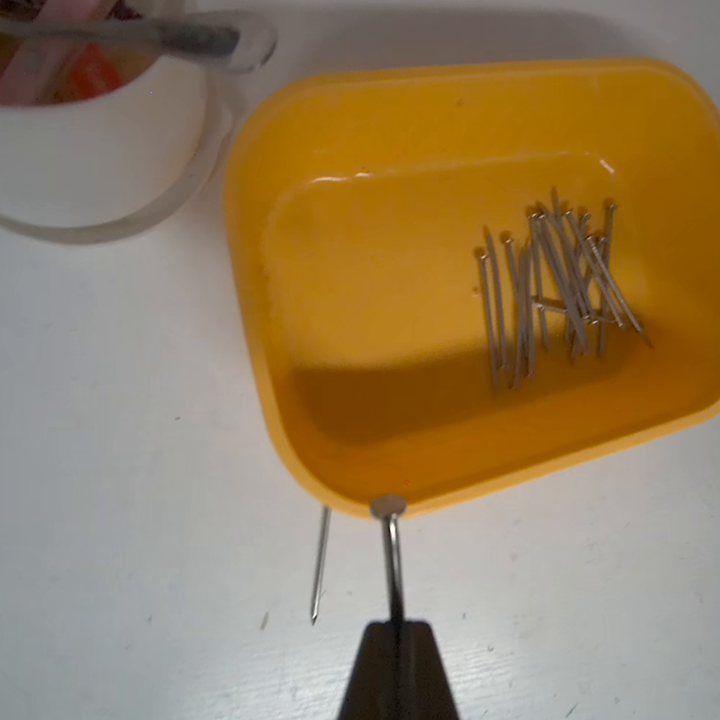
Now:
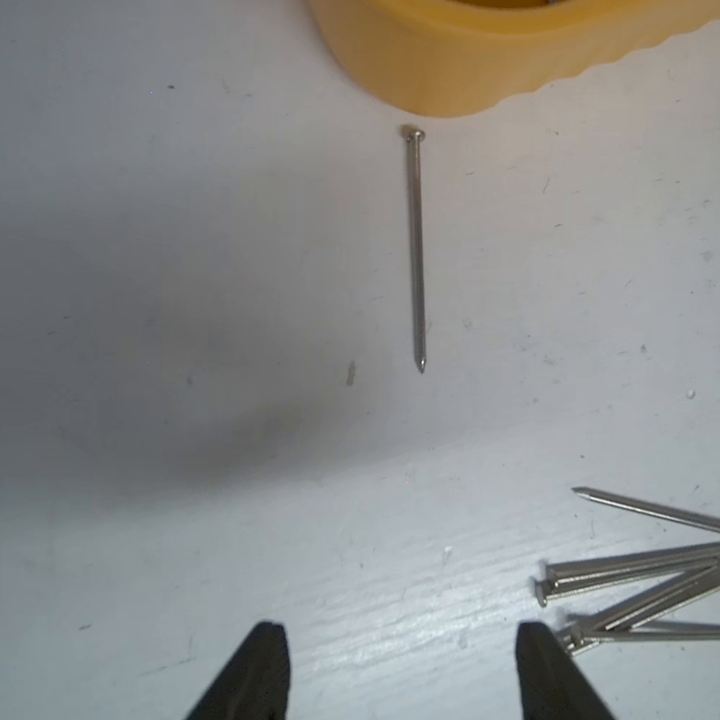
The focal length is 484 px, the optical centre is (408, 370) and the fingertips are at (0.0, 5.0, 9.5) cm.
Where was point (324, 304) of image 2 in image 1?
[254, 575]
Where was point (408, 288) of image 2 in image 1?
[313, 568]
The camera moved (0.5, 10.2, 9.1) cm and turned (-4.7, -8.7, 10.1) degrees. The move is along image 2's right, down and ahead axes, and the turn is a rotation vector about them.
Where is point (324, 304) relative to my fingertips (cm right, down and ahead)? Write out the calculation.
Match in image 1: (254, 575)
Lens distortion: small, but non-square pixels can throw off triangulation
Depth ≈ 16.1 cm
Right of the camera ≈ -2.8 cm
Down from the camera ≈ -2.0 cm
Offset = (right, down, depth) − fingertips = (-2.8, -2.0, 16.1) − (0.0, 5.0, 9.5) = (-2.8, -7.0, 6.6) cm
Between the fingers? no
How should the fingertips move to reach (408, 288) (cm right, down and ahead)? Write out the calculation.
Match in image 1: (313, 568)
Lens distortion: small, but non-square pixels can throw off triangulation
Depth ≈ 16.5 cm
Right of the camera ≈ 0.0 cm
Down from the camera ≈ -2.6 cm
Offset = (right, down, depth) − fingertips = (0.0, -2.6, 16.5) − (0.0, 5.0, 9.5) = (0.0, -7.6, 7.0) cm
Between the fingers? no
